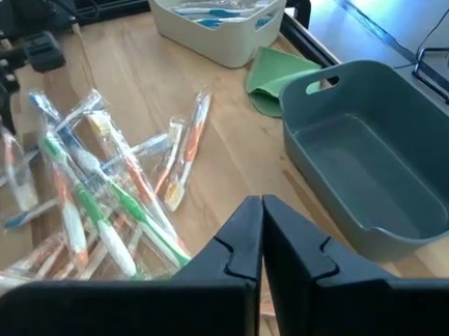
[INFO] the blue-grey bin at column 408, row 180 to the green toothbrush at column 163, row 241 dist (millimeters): 267
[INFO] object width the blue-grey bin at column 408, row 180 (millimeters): 152
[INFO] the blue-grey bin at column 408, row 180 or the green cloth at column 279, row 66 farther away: green cloth
